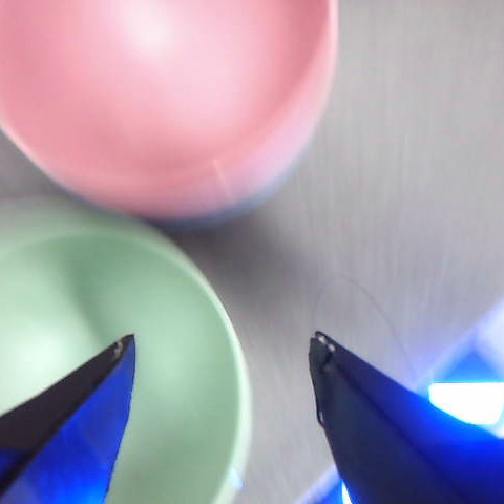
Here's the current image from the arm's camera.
approach-axis distance from the fingertips to the green bowl at <30, 284> (inches) = 3.9
required lateral move for the green bowl at <30, 284> = left
